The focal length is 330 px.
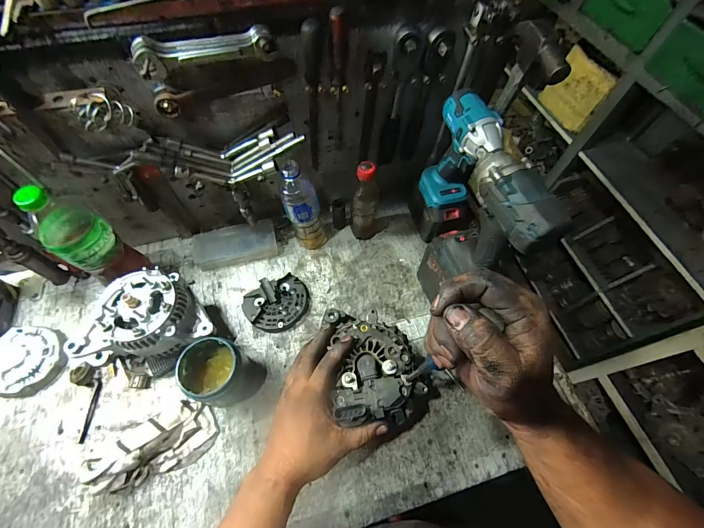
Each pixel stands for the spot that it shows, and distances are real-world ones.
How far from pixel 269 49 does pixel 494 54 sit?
0.38 meters

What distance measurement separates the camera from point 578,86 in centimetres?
112.6

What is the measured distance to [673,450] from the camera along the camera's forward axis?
91.3 centimetres

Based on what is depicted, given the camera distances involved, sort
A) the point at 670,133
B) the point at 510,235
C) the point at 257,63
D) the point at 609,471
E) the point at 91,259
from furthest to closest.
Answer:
the point at 670,133 > the point at 91,259 > the point at 257,63 > the point at 510,235 > the point at 609,471

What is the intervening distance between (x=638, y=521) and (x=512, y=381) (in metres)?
0.17

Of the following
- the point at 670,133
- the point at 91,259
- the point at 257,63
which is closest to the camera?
the point at 257,63

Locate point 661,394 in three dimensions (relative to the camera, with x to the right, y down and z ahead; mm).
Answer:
(889, 375, 956)

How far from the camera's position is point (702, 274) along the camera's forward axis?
1027 millimetres

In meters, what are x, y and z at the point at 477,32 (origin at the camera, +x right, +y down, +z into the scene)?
(0.173, -0.318, 0.459)

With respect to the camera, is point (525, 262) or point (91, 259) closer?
point (91, 259)

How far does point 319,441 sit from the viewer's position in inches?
14.63

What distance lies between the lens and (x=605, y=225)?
1295 mm

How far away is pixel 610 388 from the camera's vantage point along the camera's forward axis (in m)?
1.04

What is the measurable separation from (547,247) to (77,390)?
5.759 feet

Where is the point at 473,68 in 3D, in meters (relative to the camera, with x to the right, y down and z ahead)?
(0.197, -0.317, 0.541)

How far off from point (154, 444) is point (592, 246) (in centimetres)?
158.6

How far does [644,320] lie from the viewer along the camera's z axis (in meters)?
1.15

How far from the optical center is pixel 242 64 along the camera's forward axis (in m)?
0.45

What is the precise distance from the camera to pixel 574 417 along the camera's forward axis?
272mm

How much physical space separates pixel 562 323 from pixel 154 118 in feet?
5.53

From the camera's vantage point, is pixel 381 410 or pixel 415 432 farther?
pixel 415 432

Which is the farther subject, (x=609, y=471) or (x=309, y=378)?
(x=309, y=378)

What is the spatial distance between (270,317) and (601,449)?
497 mm
